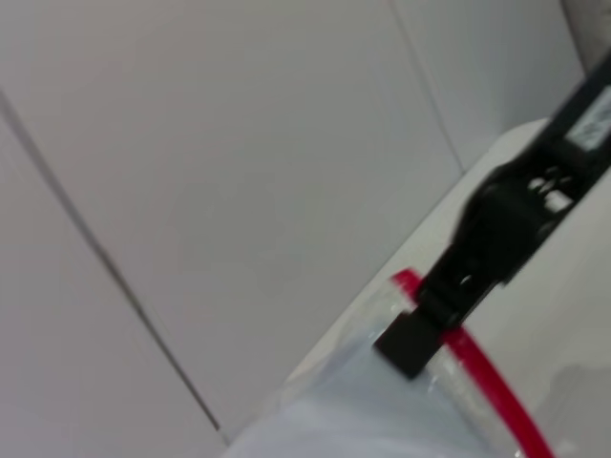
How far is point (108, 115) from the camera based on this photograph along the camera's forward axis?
360 mm

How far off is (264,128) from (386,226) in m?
0.148

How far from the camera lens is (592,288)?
326 mm

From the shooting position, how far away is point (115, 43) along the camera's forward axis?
1.199 ft

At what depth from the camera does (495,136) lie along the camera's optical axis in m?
0.616

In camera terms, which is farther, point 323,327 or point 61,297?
point 323,327

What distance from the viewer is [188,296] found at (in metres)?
0.387

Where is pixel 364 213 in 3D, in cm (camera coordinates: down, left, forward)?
(-1.6, -5.6, 49.6)

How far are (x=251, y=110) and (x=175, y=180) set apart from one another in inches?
3.30

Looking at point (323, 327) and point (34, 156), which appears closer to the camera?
point (34, 156)

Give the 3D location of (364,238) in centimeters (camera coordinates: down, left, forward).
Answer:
(0.6, -5.5, 49.5)

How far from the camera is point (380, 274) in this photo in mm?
495

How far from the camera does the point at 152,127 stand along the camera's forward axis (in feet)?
1.241

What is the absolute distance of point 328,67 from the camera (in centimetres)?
47.5

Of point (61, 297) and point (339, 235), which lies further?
point (339, 235)

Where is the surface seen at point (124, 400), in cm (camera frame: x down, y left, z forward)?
(10.2, 10.5, 35.4)

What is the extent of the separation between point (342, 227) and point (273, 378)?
0.135 meters

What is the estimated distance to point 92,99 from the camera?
13.95 inches

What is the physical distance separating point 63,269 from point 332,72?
0.265 m

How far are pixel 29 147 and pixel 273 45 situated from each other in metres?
0.199

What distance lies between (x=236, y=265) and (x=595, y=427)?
0.795 feet
